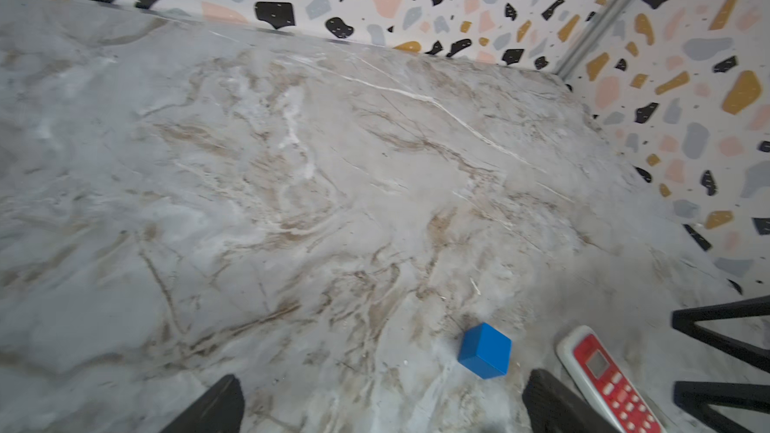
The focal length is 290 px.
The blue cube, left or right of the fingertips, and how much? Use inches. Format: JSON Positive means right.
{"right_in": 3.5}
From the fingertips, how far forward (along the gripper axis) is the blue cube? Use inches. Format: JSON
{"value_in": 4.5}
